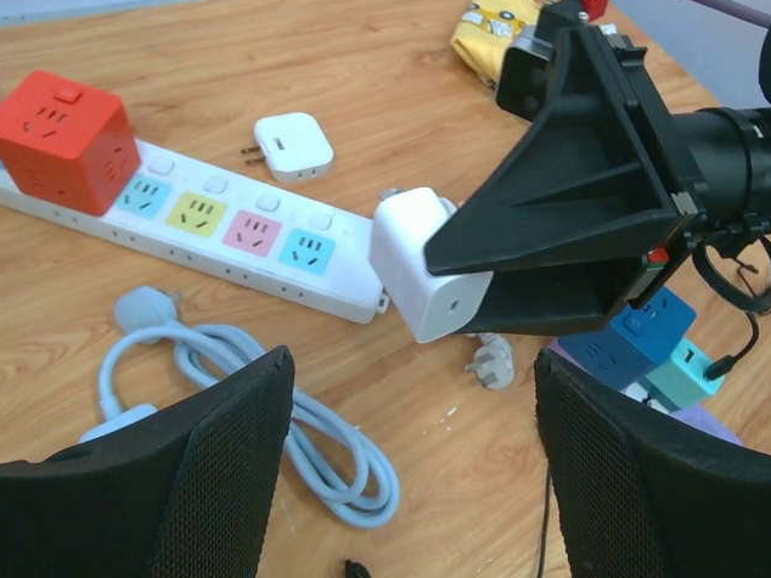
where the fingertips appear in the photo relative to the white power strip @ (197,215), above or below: Below
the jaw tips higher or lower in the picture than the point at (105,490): Higher
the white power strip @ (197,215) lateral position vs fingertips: Left by 6 in
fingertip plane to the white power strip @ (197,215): 8 in
